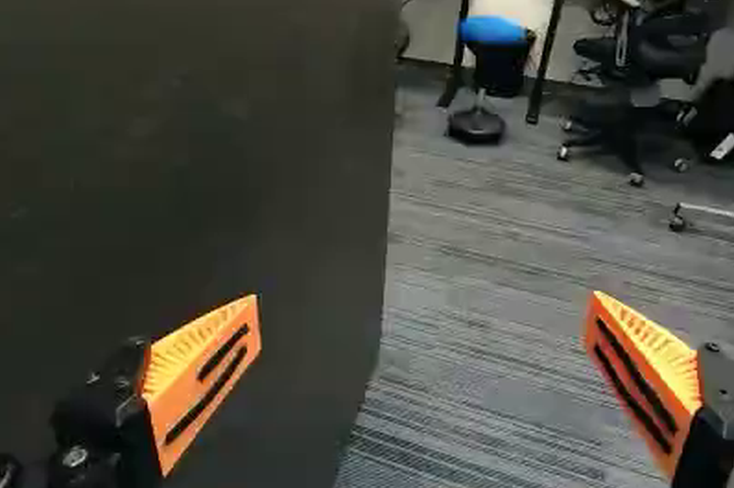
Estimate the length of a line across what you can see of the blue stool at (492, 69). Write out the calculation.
Real size ≈ 62.6 cm
Endpoints: (483, 143), (499, 16)
Size in the image = √((499 − 483)² + (143 − 16)²) = 128 px
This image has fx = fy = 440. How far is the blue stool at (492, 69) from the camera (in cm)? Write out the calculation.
Depth = focal length × real size / size in the image = 440 × 62.6 / 128 = 215.2 cm
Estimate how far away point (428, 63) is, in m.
3.283
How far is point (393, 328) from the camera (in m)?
1.306
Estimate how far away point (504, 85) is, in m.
2.937
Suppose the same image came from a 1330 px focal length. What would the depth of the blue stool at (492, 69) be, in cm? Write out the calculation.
Depth = focal length × real size / size in the image = 1330 × 62.6 / 128 = 650.5 cm
